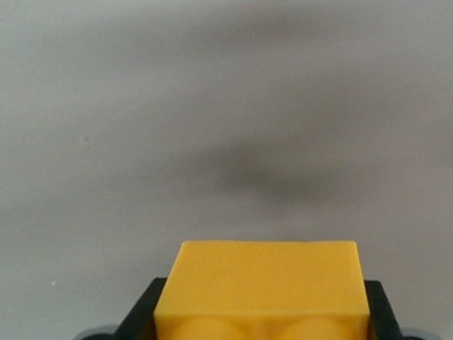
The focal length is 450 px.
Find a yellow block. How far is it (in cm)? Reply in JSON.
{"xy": [257, 316], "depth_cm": 12.1}
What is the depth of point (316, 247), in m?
0.15
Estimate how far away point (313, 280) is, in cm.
13.4
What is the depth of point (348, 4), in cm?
25.2
